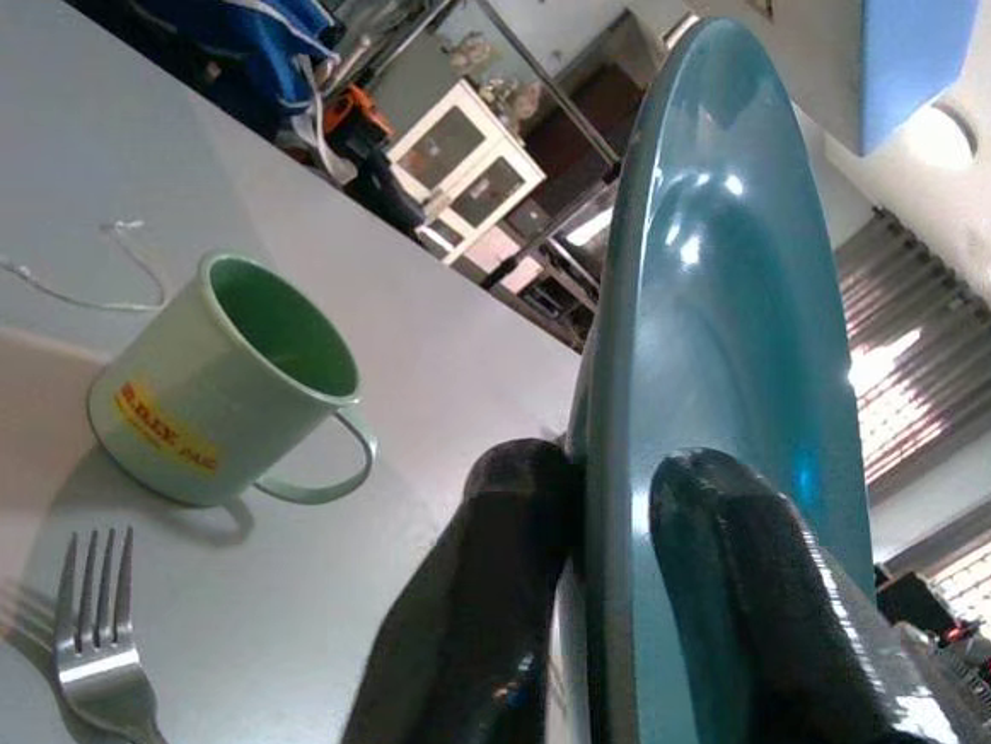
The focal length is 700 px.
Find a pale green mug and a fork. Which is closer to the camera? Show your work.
Pale green mug: at (241, 367), depth: about 25.9 cm
Fork: at (108, 691), depth: about 21.0 cm
Depths: 21.0 < 25.9
Answer: fork
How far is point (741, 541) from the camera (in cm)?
7.3
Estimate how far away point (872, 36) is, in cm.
15.7
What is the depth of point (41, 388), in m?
0.27
